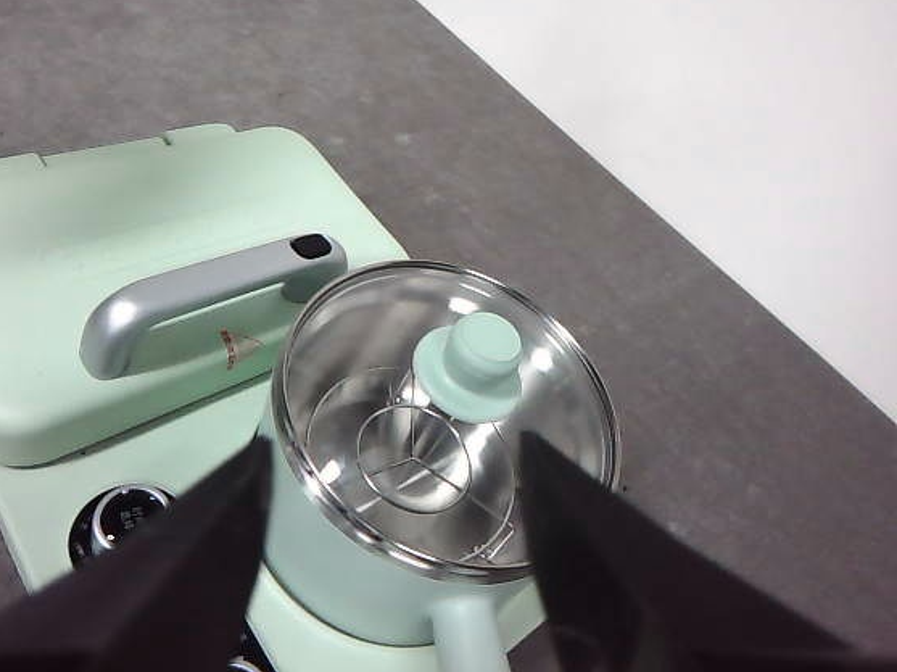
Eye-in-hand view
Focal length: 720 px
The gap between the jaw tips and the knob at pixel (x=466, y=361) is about 16.4 centimetres.
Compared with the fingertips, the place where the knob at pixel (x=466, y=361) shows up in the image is higher.
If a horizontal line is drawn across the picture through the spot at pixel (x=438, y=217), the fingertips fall below it.
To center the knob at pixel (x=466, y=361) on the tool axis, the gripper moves 2.8 centimetres right and 5.9 centimetres down.
